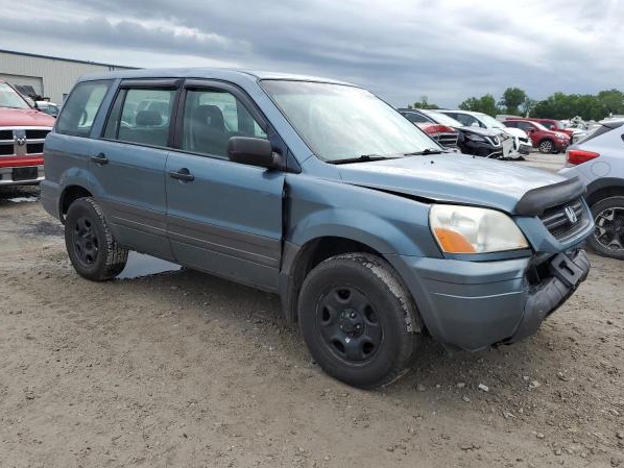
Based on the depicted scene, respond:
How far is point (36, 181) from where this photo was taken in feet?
27.9

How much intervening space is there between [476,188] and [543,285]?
66cm

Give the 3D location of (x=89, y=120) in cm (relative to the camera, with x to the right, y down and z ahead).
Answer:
(-190, -97, 481)

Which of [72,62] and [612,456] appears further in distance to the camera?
[72,62]

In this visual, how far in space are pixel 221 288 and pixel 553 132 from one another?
24.3 metres

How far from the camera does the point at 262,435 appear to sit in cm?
278

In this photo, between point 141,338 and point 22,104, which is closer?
point 141,338

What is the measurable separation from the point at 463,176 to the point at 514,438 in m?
1.41

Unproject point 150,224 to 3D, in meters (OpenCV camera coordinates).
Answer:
(-1.22, -0.07, 4.23)

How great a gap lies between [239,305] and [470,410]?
2.06 m

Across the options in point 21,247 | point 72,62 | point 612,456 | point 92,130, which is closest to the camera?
point 612,456

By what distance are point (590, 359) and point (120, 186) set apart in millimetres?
3638

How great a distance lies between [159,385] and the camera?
3.23m

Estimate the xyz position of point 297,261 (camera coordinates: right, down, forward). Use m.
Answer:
(-0.08, 0.16, 3.35)

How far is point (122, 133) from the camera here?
448 cm

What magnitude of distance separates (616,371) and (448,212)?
5.67 ft

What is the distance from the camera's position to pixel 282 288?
346 cm

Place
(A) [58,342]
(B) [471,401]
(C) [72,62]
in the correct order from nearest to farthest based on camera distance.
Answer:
(B) [471,401]
(A) [58,342]
(C) [72,62]

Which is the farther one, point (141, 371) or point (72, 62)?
point (72, 62)

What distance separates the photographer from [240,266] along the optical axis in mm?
3699

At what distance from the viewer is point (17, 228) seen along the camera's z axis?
275 inches

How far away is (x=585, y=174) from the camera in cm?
626

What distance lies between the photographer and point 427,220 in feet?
9.24
